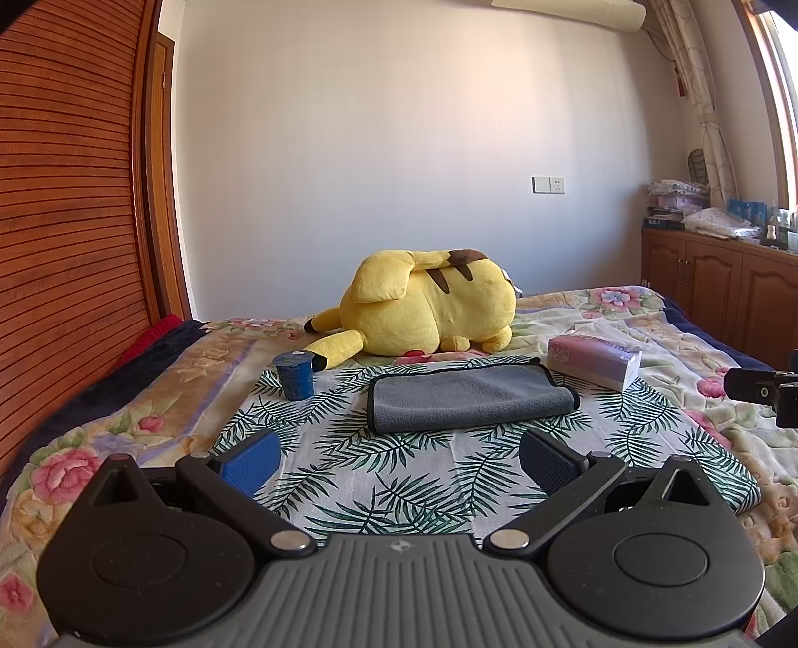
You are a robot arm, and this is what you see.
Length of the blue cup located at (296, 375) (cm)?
7.8 cm
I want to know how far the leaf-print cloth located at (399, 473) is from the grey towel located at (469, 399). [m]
0.172 m
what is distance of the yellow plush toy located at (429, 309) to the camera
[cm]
75.0 cm
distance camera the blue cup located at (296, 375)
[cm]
54.8 cm
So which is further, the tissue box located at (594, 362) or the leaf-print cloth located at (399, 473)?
the tissue box
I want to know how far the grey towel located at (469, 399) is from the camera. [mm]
513 mm
